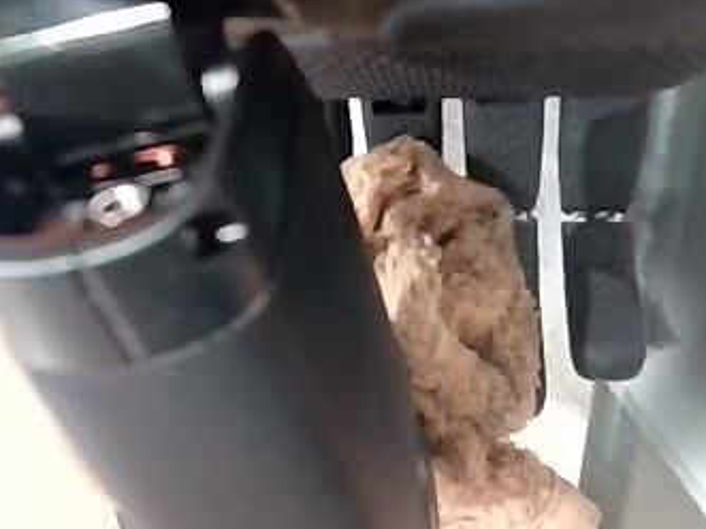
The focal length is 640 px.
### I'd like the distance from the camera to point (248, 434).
approximately 0.066 meters

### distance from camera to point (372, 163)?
approximately 0.112 meters

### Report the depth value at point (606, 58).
approximately 0.066 meters

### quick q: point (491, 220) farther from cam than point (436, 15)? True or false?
true

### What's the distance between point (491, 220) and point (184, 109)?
approximately 0.065 meters

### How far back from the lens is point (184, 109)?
approximately 0.058 meters

